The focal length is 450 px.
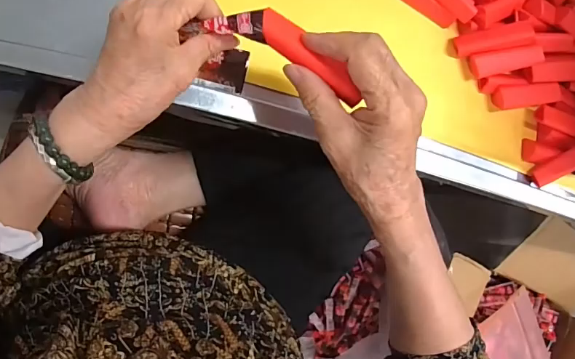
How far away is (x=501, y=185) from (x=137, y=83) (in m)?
0.358

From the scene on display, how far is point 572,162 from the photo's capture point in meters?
0.437

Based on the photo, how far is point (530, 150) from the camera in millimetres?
438

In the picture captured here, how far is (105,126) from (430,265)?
0.242m

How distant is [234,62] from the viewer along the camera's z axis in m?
0.370

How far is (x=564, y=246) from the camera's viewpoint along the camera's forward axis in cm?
75.7

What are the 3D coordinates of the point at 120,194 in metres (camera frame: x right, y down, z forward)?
(-0.177, 0.016, 0.455)

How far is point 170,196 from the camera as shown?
47.5cm

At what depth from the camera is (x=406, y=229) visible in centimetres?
29.3

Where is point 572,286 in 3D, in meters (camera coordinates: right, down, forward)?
(0.605, 0.221, 0.788)

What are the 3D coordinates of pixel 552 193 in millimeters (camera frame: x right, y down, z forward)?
(305, 16, 451)

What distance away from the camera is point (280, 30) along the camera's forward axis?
27.1 centimetres

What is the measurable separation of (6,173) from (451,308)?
334 mm

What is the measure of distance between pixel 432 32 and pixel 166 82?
0.286m

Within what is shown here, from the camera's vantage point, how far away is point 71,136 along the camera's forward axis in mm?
256

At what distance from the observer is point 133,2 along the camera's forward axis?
238mm
